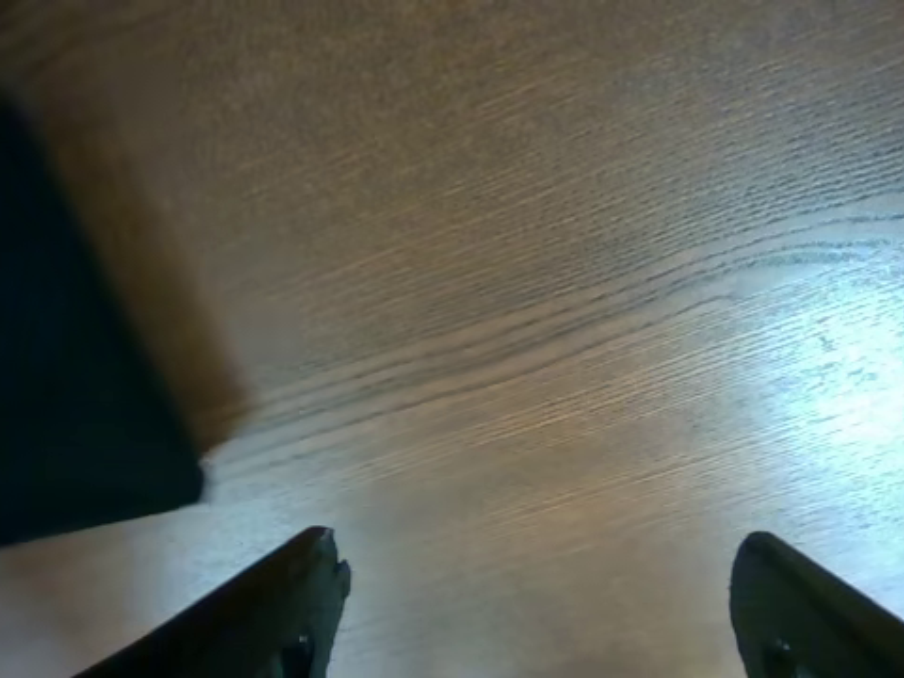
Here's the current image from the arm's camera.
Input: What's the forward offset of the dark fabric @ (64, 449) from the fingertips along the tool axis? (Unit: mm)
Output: Around 150mm.
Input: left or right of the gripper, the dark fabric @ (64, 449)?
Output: Left.
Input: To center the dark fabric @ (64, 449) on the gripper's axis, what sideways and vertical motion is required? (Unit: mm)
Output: Left 209mm / down 85mm.
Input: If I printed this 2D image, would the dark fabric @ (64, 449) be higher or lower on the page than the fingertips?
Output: Higher.
